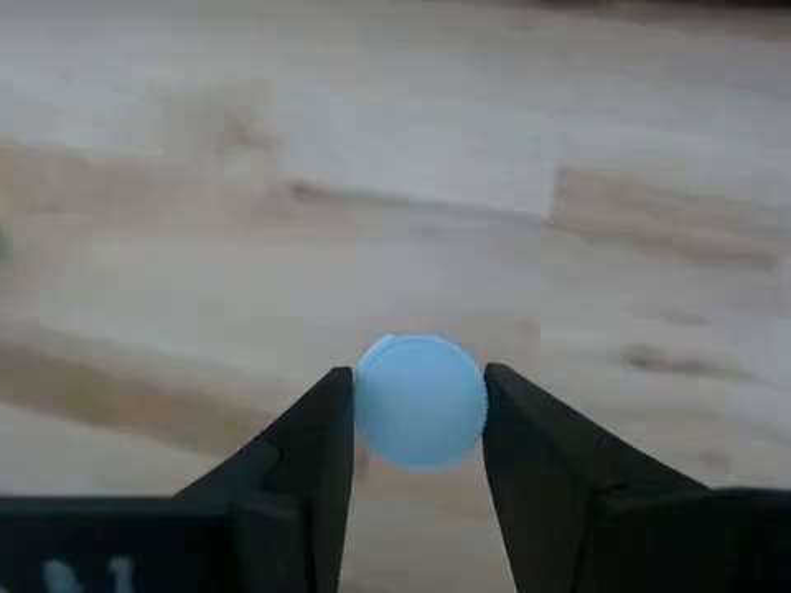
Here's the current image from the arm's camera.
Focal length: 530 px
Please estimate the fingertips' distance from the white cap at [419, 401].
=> That's about 11 mm.
